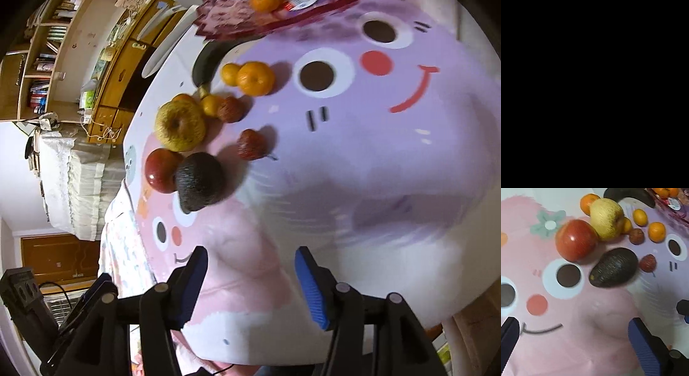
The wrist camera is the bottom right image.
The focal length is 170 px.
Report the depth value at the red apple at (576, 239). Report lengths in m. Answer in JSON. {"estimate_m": 0.228}
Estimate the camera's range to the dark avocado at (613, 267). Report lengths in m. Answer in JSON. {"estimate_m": 0.235}
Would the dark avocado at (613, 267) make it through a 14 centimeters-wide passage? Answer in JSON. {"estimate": true}
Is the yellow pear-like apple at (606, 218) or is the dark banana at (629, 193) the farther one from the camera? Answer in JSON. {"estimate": "dark banana"}
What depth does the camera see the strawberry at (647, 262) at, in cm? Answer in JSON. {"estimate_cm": 26.9}
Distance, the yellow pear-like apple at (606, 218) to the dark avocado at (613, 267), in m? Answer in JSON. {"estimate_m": 0.076}
